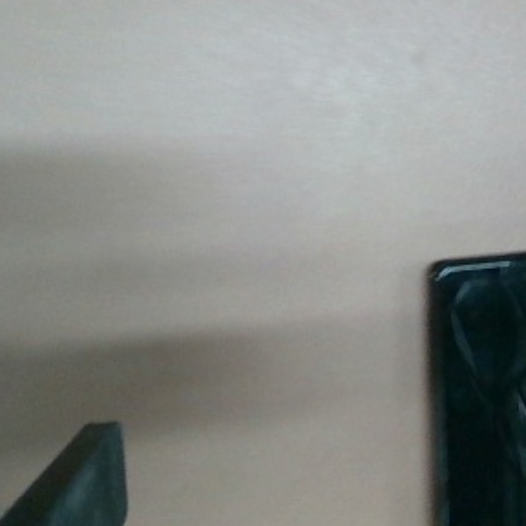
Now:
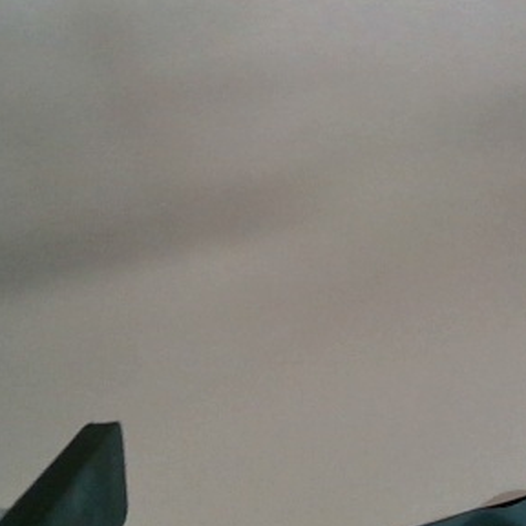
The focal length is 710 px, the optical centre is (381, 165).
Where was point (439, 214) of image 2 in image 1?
out of view
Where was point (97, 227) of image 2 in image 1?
out of view
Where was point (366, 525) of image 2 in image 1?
out of view
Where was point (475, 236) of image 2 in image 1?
out of view
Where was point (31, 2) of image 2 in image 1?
out of view
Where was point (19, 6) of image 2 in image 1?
out of view
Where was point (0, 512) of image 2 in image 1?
on the gripper
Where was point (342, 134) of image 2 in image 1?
out of view
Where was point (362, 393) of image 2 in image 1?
out of view
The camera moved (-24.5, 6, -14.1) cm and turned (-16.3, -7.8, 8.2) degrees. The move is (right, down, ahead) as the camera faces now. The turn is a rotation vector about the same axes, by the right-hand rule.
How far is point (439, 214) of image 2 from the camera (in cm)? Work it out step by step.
Match in image 1: out of view, so can't triangulate
Estimated depth ≈ 41.8 cm
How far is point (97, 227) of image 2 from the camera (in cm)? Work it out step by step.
Match in image 1: out of view, so can't triangulate
Estimated depth ≈ 37.7 cm
